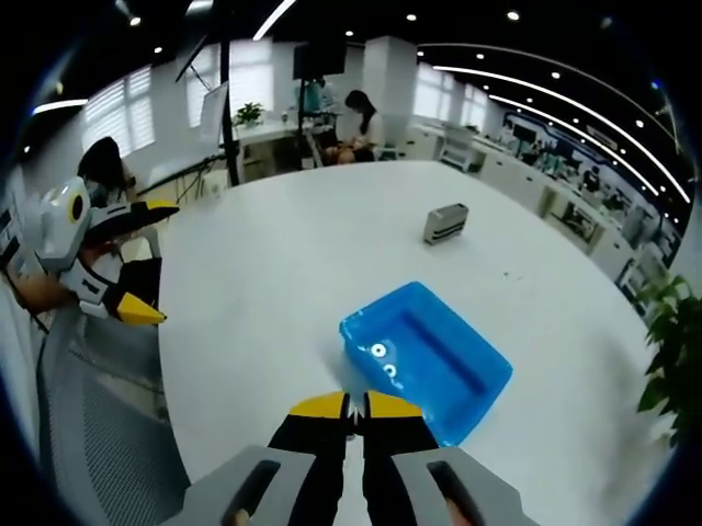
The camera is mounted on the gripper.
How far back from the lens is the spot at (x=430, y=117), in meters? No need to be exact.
4.27m
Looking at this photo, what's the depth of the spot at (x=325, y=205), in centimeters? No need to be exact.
54cm
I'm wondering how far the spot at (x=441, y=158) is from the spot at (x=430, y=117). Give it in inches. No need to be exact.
114in
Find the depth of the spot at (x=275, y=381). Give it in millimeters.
231mm
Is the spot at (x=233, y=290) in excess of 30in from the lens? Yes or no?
no
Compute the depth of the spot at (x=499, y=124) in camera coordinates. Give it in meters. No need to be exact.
4.57m
